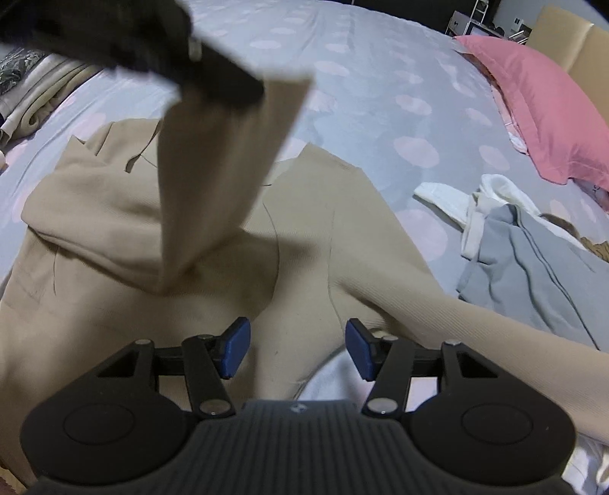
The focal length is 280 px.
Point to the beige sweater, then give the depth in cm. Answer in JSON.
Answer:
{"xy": [114, 305], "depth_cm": 20.4}

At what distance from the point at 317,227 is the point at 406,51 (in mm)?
750

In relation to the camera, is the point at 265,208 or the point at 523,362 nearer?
the point at 523,362

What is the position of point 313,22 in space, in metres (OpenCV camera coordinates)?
(0.043, -0.731, 0.673)

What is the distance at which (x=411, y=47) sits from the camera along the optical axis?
0.68 m

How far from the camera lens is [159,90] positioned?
0.38m

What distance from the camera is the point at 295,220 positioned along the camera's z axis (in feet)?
0.84

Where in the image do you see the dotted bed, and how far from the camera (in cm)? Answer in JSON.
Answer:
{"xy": [362, 76], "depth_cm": 47.2}

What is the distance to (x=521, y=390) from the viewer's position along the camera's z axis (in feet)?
0.17

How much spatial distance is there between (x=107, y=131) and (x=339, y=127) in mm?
317

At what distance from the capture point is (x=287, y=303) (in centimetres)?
21.3

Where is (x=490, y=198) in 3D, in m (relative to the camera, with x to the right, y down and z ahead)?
(0.239, -0.071, 0.295)

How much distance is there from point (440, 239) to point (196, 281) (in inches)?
9.83

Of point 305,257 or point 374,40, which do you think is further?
point 374,40

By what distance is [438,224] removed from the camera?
0.30 meters

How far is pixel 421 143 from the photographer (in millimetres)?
377

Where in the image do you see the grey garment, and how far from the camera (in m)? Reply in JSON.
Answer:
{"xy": [533, 259], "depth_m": 0.242}

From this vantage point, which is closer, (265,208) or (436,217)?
(265,208)

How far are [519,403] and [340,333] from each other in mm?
156

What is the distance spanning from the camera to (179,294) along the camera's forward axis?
0.705ft
